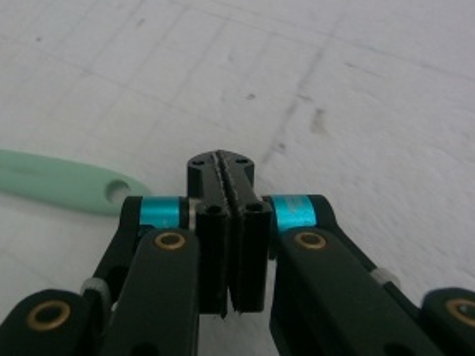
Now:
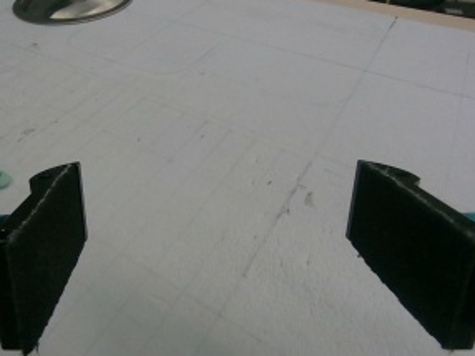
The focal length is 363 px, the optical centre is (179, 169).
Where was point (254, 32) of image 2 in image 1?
out of view
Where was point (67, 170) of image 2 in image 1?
on the gripper
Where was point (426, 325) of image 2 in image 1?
on the gripper
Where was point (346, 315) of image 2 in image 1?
hidden
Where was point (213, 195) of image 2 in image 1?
[156, 128]
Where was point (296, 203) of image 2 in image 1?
[296, 132]
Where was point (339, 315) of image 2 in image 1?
hidden
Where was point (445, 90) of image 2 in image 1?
out of view
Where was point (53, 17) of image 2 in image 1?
out of view
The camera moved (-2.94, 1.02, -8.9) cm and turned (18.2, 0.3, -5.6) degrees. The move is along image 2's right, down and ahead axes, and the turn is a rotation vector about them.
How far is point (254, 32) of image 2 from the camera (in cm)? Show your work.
Match in image 1: out of view, so can't triangulate
Depth by eye ≈ 36.7 cm
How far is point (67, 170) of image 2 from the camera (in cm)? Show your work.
Match in image 1: it moves with the camera, so can't triangulate
Depth by eye ≈ 9.2 cm
